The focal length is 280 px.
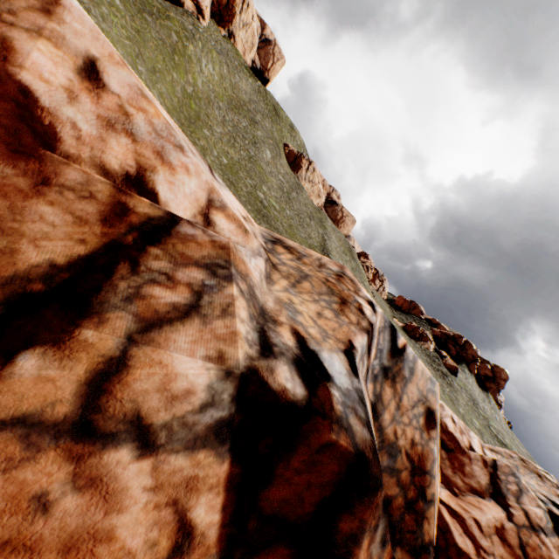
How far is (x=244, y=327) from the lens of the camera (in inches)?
140

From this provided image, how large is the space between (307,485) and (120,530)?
6.45 ft

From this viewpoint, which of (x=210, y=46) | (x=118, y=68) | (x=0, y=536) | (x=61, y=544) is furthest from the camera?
(x=210, y=46)

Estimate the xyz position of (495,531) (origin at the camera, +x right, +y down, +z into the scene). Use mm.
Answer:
(7644, 8910, 9883)

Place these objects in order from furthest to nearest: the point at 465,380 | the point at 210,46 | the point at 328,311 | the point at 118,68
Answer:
the point at 465,380
the point at 210,46
the point at 328,311
the point at 118,68

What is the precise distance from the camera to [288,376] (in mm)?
3602

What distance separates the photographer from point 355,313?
581 centimetres

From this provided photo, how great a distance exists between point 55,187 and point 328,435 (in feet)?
14.0

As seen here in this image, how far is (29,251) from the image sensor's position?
2.85 metres

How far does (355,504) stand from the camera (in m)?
3.48

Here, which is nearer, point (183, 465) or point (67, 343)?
point (67, 343)

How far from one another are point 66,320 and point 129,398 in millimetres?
999

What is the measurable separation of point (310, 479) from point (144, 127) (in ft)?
16.7

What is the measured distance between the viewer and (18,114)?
304 cm

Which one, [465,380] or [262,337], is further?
[465,380]

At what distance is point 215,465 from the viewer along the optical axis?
9.67ft

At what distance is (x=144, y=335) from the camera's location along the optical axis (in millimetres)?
2965

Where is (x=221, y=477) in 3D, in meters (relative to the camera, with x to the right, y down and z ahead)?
(-0.62, 2.10, 2.97)

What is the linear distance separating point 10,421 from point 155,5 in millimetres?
42345

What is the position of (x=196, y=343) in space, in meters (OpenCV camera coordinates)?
(-0.94, 0.72, 3.14)

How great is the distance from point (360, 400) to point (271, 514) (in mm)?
1852

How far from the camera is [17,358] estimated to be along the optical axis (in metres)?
2.31

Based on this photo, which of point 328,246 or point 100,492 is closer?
point 100,492
